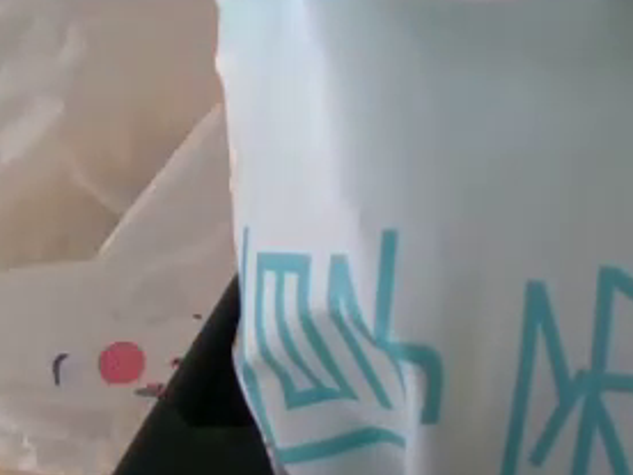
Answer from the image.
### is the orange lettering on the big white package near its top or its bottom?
The lettering is teal, not orange, and it's in the lower part of the view.

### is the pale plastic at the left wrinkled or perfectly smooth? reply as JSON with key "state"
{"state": "wrinkled"}

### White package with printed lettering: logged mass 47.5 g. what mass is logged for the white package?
The white package's logged mass is 47.5 g.

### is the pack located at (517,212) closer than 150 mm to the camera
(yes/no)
yes

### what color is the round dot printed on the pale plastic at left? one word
Red

